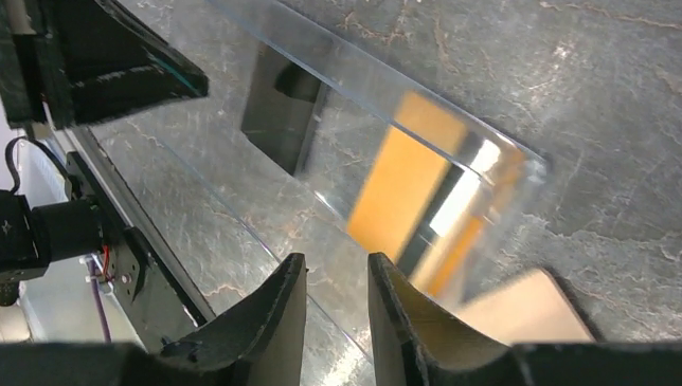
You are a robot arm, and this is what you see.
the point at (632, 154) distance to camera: 0.169 m.
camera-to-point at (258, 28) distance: 0.297 m.
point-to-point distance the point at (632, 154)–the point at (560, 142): 0.026 m.
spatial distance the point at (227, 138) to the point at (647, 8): 0.265 m.
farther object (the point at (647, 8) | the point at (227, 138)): The point at (227, 138).
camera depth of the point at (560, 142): 0.185 m.
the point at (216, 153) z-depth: 0.354 m.
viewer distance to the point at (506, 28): 0.193 m.
